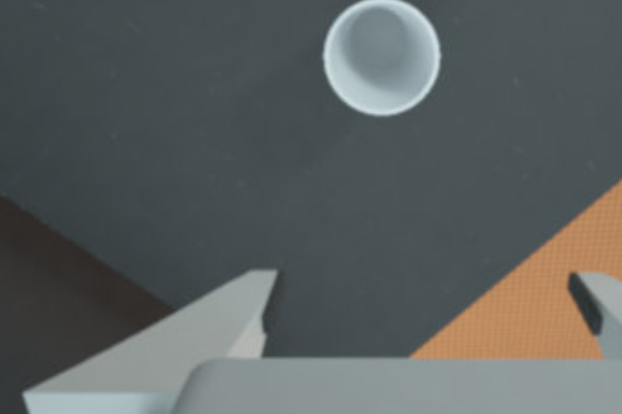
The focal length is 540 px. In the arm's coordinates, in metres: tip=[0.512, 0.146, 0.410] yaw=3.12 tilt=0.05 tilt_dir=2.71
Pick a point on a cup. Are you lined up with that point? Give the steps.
Cup: pixel (382, 56)
Spot straight below the gripper: (382, 46)
Gap right in the picture ≈ 0.000 m
Gap up in the picture ≈ -0.010 m
Picture right, in the arm's axes = (cos(yaw), sin(yaw)) = (cos(3.12), sin(3.12)) = (-1.000, 0.022)
Picture up, in the arm's axes = (-sin(yaw), cos(yaw)) = (-0.022, -1.000)
Move = gap right × picture right + gap up × picture up = 0.000 × (-1.000, 0.022) + (-0.010) × (-0.022, -1.000) = (0.000, 0.010) m
Target = tip + move = (0.512, 0.146) + (0.000, 0.010) = (0.512, 0.156) m
Length of the move = √(0.000² + 0.010²) = 0.010 m
Lined up (within 0.02 m)? 0.010 < 0.02, so yes
